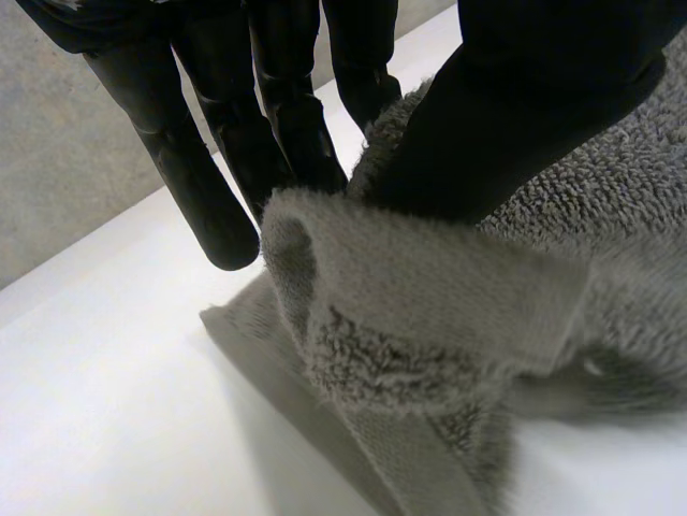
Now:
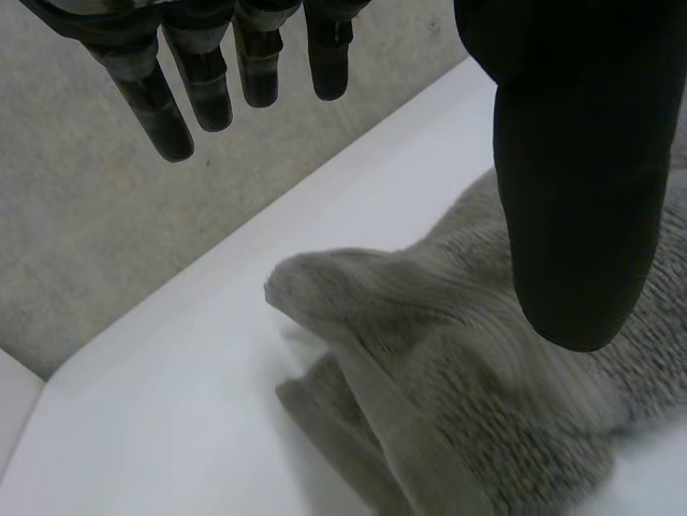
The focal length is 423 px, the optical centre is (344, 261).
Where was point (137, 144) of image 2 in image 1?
[73, 79]
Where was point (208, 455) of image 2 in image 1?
[139, 379]
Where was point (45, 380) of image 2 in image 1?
out of view
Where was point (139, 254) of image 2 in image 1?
[73, 193]
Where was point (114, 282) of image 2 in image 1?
[46, 220]
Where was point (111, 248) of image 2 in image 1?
[43, 186]
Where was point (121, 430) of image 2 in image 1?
[53, 360]
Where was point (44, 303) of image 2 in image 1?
out of view
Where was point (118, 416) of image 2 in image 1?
[50, 347]
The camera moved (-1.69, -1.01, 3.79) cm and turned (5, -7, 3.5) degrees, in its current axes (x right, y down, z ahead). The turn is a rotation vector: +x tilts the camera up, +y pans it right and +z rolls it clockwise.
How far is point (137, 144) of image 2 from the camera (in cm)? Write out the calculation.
In image 1: (73, 79)
Lens distortion: small
Without the rotation = (73, 79) rotated by (-5, 7, -3.5) degrees = (139, 145)
Disparity in x = 139 − 137 = 2 px, too small to triangulate
Estimated depth ≈ 55.0 cm
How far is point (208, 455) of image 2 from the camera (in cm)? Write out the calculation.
In image 1: (139, 379)
Lens distortion: small
Without the rotation = (139, 379) rotated by (-5, 7, -3.5) degrees = (203, 424)
Disparity in y = 424 − 455 = -31 px
Pixels from centre = 424 − 261 = 163 px
Depth = (focal length × move down − pixels from centre × move ahead) / disparity = (423 × (-1.01) − 163 × 3.79) / (-31) = (-427.23 − 617.77) / (-31) = -1045 / (-31) = 33.7 cm
